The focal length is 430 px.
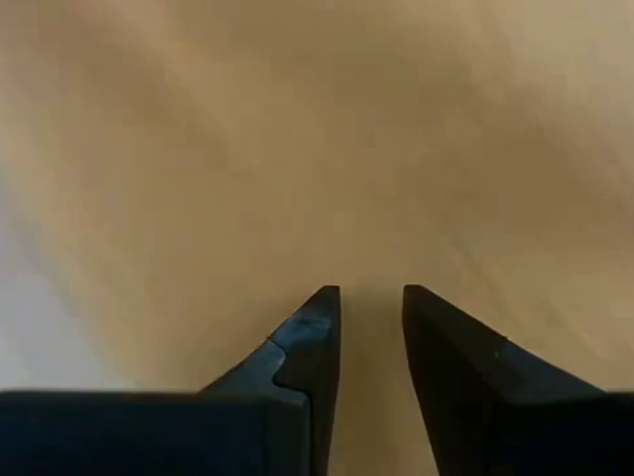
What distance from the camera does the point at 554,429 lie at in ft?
0.15

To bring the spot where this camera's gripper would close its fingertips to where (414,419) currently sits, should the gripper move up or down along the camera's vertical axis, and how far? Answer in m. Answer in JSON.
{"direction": "down", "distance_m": 0.033}

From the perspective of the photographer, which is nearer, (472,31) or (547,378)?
(547,378)

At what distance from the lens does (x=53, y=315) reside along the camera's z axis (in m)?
0.13

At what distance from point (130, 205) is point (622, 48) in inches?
5.57

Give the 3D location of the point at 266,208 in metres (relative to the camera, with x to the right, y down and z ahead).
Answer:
(-0.014, -0.008, 0.120)

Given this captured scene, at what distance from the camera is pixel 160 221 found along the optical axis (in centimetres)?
12.2

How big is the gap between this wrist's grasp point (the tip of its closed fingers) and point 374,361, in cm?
2.0

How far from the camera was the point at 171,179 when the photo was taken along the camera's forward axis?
12.1 centimetres

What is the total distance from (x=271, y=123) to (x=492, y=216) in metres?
0.07

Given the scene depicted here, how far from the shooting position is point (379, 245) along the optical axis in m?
0.12

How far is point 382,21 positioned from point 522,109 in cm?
4.5

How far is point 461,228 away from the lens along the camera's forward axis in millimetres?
116

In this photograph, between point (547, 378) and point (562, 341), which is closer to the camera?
point (547, 378)

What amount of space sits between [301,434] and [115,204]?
97 millimetres

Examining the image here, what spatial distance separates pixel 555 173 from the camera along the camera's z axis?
11.4cm

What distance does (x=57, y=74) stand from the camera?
0.396 feet

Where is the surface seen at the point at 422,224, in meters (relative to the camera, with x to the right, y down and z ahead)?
(0.029, -0.004, 0.117)

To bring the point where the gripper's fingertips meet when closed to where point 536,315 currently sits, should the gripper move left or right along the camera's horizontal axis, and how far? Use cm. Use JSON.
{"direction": "right", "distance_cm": 4.6}

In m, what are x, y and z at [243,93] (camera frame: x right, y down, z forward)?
(-0.020, -0.040, 0.117)

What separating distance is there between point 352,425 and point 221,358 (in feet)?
0.14

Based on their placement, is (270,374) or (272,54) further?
(272,54)

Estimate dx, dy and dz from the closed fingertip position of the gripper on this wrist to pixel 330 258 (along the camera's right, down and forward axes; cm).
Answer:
(-1.1, -1.3, 1.1)

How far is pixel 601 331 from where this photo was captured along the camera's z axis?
11.6cm

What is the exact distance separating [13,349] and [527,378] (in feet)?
0.45
